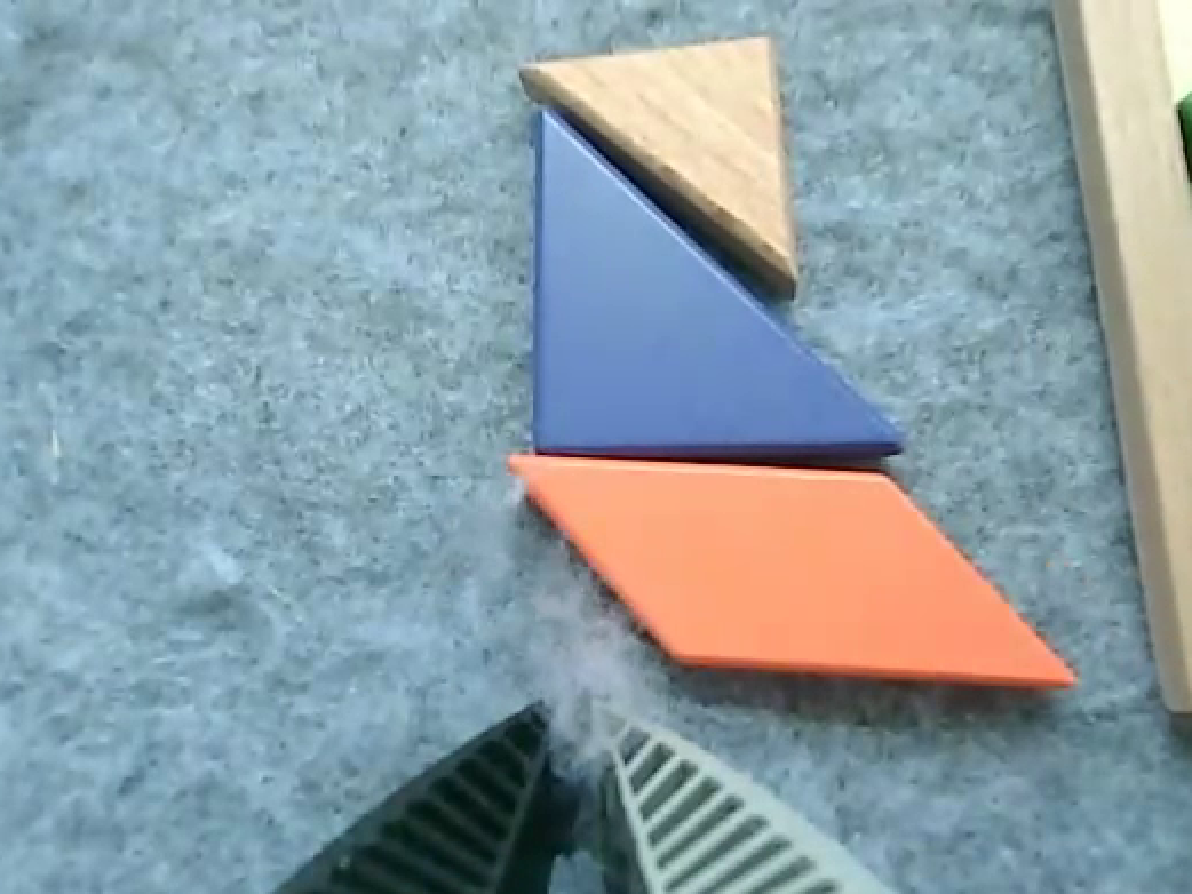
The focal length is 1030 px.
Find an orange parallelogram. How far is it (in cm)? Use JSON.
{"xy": [792, 568], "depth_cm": 12.5}
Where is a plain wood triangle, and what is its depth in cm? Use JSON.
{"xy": [692, 129], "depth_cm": 13.3}
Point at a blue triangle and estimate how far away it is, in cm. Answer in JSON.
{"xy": [657, 346], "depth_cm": 13.0}
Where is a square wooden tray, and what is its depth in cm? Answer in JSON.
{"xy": [1135, 346], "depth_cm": 12.8}
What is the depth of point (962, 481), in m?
0.135
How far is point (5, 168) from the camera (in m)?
0.148
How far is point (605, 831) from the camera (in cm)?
11.8
